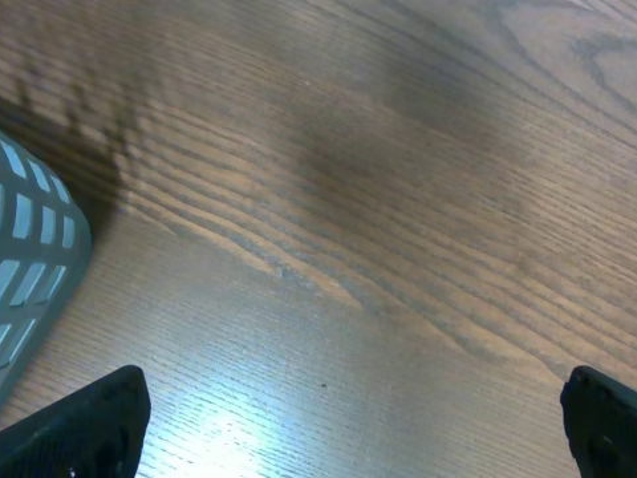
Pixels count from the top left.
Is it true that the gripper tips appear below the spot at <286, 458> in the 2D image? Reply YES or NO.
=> NO.
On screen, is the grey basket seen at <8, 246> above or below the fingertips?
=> Above.
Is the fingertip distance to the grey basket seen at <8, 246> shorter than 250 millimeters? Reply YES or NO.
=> YES.
